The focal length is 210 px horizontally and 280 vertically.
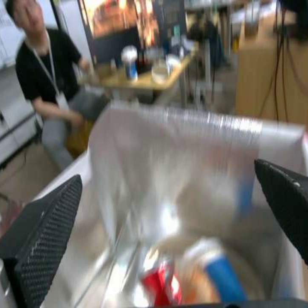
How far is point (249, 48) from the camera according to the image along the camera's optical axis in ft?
4.043

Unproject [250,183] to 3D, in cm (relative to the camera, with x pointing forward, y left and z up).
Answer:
(31.0, -14.3, -3.4)

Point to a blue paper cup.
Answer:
[222, 278]

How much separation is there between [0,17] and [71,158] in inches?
54.05

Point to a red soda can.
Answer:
(160,284)

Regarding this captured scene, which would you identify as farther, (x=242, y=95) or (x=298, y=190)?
(x=242, y=95)

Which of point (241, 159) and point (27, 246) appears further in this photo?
point (241, 159)

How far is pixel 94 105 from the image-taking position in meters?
1.790

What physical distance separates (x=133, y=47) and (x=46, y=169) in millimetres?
1502

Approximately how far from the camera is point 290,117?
1.321 meters

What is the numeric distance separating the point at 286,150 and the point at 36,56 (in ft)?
5.678

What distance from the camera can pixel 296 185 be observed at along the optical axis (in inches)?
3.51

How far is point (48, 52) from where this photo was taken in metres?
1.575

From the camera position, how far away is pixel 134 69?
126.8 centimetres

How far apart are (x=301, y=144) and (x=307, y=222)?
0.681 ft

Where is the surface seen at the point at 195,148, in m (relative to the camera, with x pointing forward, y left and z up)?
(0.335, -0.067, 0.007)

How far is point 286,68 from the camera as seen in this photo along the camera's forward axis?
3.963ft

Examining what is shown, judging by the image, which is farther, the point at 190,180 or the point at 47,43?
the point at 47,43

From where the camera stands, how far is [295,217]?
0.089m
